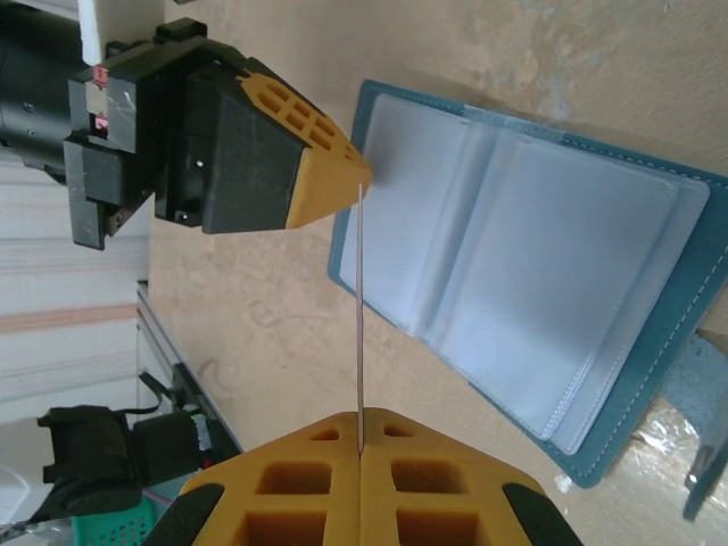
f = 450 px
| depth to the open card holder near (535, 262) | 16.1 cm |
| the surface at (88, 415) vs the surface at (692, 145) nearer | the surface at (692, 145) |
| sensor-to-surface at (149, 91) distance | 13.6 cm |
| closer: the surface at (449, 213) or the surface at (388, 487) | the surface at (388, 487) |
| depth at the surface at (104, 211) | 15.2 cm |
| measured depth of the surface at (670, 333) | 12.4 cm |
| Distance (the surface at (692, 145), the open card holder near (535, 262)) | 5.7 cm |
